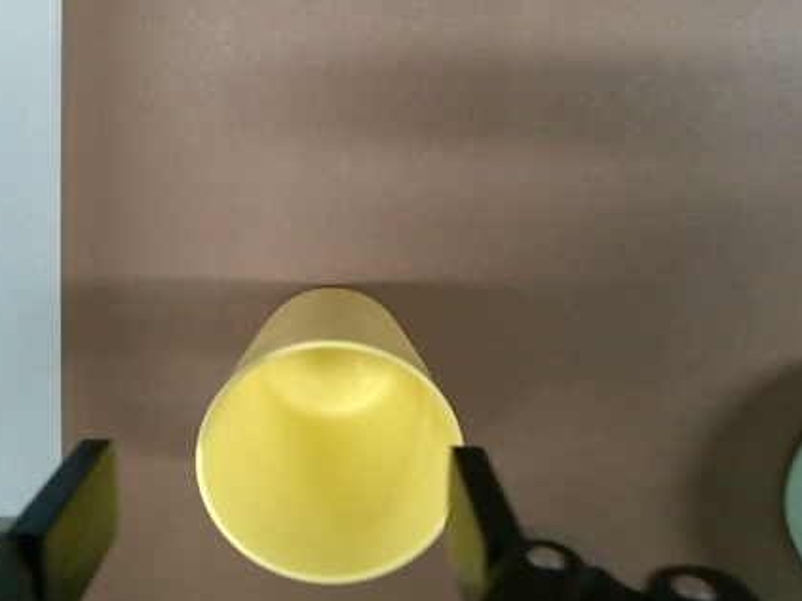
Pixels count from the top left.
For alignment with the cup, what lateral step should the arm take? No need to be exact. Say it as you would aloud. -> right one centimetre
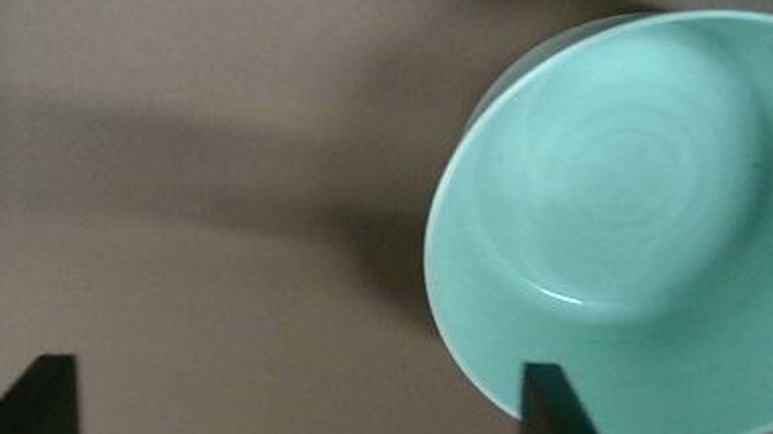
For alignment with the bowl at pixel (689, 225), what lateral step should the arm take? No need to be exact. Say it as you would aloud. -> right eleven centimetres
